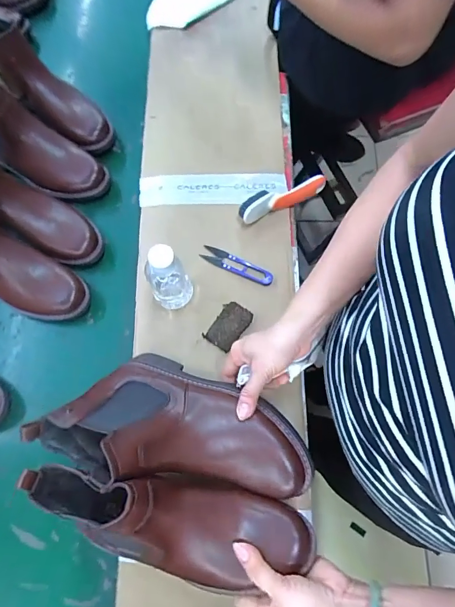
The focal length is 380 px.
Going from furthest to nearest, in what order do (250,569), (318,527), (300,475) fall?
1. (318,527)
2. (300,475)
3. (250,569)

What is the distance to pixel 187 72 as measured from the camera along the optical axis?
0.702 m

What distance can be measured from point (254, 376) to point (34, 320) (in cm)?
38.5

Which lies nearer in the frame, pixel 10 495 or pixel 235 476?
pixel 235 476

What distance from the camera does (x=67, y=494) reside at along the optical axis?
0.403 m

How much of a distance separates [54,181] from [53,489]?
48.7cm

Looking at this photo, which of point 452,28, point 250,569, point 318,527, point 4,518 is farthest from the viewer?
point 318,527

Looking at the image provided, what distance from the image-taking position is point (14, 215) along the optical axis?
1.909ft

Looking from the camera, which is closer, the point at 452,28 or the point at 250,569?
the point at 250,569

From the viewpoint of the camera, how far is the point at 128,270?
636 millimetres

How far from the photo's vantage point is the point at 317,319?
0.422m

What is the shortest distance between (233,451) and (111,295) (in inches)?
12.90

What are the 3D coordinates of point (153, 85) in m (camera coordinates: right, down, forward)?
(-0.133, -0.389, 0.681)

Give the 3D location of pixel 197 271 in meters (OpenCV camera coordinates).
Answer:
(-0.047, -0.050, 0.607)

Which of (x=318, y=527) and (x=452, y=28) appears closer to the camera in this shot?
(x=452, y=28)

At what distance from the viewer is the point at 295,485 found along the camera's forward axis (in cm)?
41.7

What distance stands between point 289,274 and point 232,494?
33.2 centimetres

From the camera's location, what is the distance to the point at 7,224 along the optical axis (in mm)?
574

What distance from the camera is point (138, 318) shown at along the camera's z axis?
566mm

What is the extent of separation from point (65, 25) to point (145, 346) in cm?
101.4

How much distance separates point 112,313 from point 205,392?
241 mm

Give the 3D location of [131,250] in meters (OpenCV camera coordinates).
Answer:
(-0.161, -0.089, 0.641)

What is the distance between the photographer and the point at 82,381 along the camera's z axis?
1.979ft
